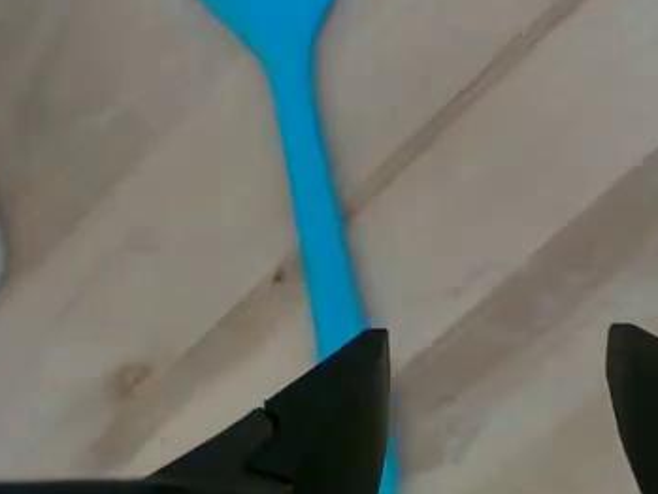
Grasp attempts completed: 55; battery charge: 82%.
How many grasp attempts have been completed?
A total of 55 grasp attempts have been completed.
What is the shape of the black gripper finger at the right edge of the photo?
Tapered, with a blunt tip
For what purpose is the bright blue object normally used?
It is normally used for stirring, scraping or turning food.
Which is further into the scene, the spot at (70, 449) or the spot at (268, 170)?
The spot at (70, 449)
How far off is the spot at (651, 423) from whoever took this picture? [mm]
About 81mm
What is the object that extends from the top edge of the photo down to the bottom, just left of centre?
It is a kitchen utensil that resembles a spatula or spoon.
